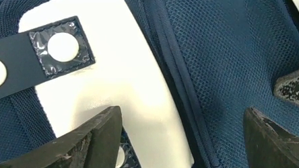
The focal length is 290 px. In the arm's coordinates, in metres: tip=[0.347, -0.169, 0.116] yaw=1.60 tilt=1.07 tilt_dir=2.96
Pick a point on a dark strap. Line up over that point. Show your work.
Dark strap: at (18, 60)
Where the gripper would land: (174, 116)
Gap right in the image ≈ -0.076 m
Gap up in the image ≈ 0.023 m
Image right, in the arm's axes = (cos(yaw), sin(yaw)) = (cos(1.60), sin(1.60)) = (-0.029, 1.000)
Image up, in the arm's axes = (-sin(yaw), cos(yaw)) = (-1.000, -0.029)
Move = gap right × image right + gap up × image up = -0.076 × (-0.029, 1.000) + 0.023 × (-1.000, -0.029) = (-0.021, -0.077) m
Goal = tip + move = (0.347, -0.169) + (-0.021, -0.077) = (0.326, -0.246) m
Distance to move = √((-0.021)² + (-0.077)²) = 0.080 m
Lined up before the move (within 0.02 m)? 0.080 ≥ 0.02, so no
